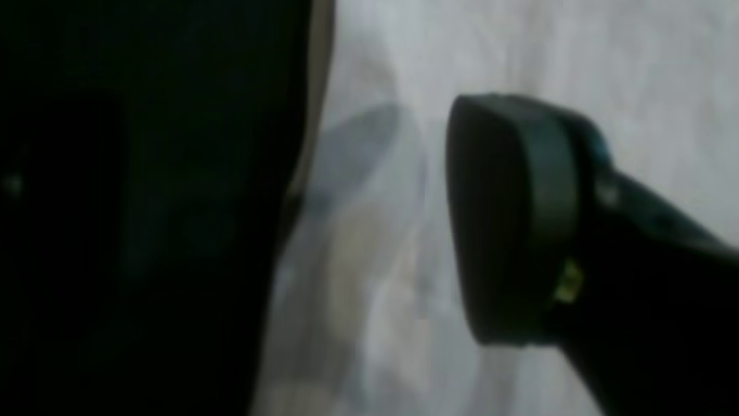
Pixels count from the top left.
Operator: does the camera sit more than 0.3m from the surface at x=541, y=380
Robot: no
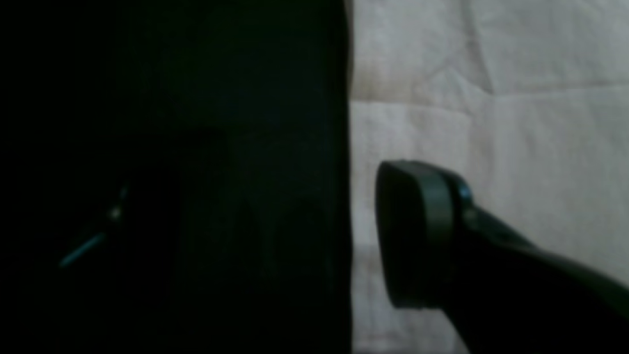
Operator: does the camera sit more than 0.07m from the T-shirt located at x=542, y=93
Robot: yes
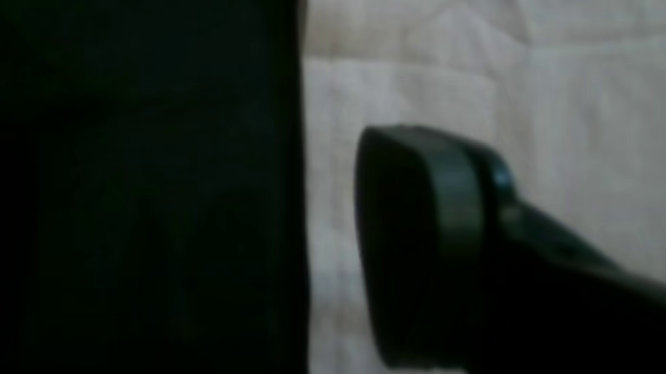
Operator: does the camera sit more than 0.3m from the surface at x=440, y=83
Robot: no
